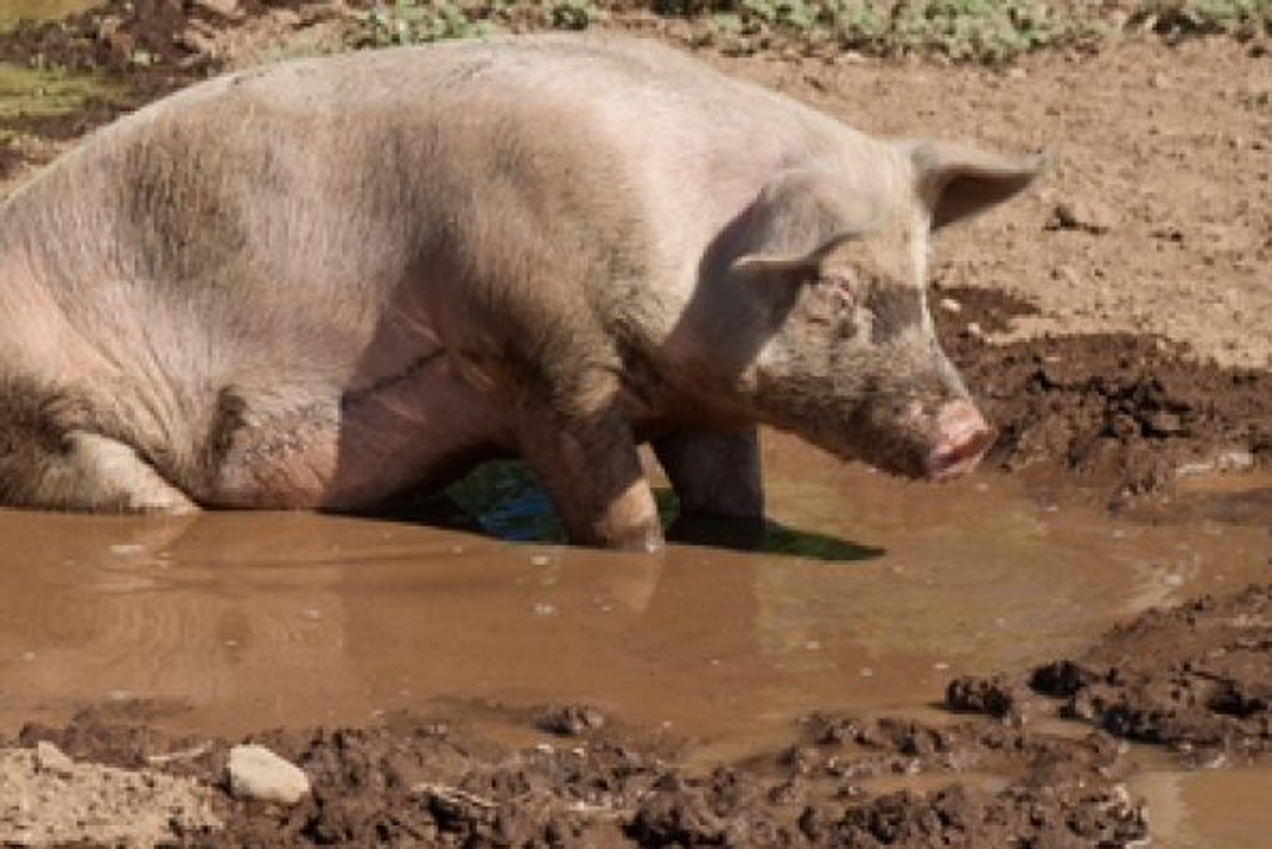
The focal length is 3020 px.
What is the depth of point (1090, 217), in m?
11.57
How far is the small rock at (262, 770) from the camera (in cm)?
642.2
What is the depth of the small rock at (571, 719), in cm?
707.0
